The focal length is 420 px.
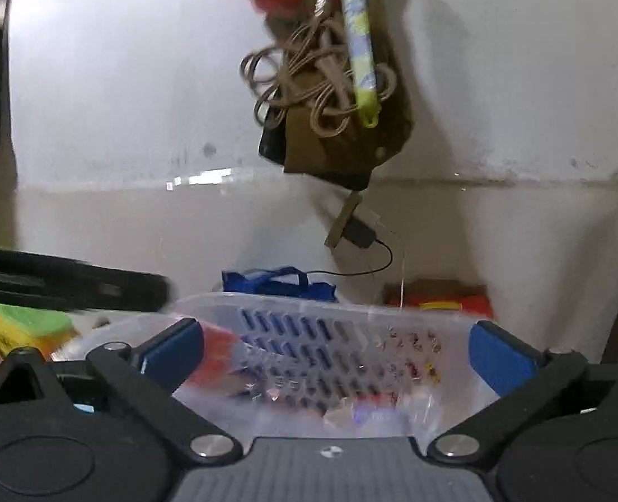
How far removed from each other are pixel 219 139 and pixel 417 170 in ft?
1.531

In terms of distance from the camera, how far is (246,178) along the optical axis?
94.3 centimetres

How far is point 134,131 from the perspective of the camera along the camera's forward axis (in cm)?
94.5

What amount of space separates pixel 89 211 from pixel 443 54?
0.967m

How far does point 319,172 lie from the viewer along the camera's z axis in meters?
0.747

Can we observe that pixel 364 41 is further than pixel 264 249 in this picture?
No

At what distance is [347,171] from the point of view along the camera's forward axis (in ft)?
2.428

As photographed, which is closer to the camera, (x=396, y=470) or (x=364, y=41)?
(x=396, y=470)

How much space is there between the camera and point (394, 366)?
1.110 ft

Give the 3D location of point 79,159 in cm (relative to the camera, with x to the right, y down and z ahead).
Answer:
(-60.9, -22.9, 96.2)

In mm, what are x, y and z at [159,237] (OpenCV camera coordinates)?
(-365, -29, 975)

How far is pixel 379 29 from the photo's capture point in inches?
26.73

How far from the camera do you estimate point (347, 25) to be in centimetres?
62.6

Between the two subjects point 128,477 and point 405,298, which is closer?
point 128,477

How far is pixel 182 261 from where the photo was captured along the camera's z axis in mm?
979

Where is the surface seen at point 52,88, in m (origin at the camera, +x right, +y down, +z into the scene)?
(-0.723, -0.434, 0.936)

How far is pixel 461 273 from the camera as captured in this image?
94.4 cm

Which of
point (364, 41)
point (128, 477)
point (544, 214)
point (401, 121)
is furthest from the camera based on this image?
point (544, 214)

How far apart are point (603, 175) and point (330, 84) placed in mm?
769

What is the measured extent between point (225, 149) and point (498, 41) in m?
0.721

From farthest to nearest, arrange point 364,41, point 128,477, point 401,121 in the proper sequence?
point 401,121 → point 364,41 → point 128,477

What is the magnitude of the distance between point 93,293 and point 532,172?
0.997 meters

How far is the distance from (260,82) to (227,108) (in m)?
0.208
